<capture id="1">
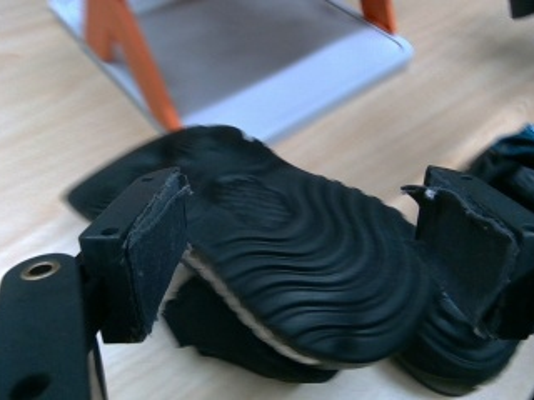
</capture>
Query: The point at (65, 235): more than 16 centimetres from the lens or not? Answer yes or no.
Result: Yes
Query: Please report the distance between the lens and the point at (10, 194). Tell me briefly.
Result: It's 23.0 centimetres away.
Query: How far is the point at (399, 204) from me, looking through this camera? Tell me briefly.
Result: Approximately 24.8 centimetres.
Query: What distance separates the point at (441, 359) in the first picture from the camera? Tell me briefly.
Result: The depth is 16.9 centimetres.
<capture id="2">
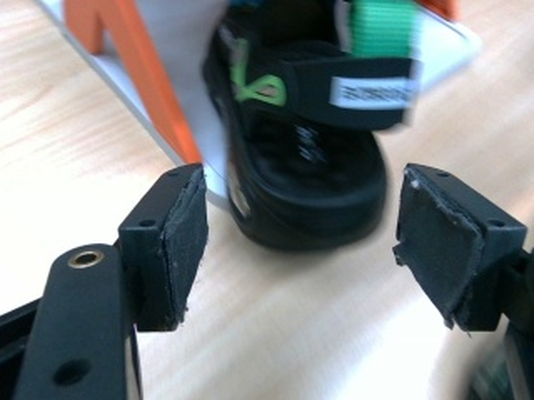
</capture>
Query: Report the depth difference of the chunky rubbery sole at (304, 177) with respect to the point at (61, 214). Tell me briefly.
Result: That's about -3.7 centimetres.
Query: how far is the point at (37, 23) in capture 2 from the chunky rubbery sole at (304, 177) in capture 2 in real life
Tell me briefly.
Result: Estimated: 23.3 centimetres.
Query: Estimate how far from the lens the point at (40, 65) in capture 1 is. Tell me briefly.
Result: About 30.0 centimetres from the camera.
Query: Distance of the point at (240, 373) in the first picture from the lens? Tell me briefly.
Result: Close to 18.1 centimetres.
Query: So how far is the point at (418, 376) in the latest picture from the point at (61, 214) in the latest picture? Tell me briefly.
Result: Roughly 18.0 centimetres.
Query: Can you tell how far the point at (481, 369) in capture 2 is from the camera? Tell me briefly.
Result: Somewhere near 15.5 centimetres.
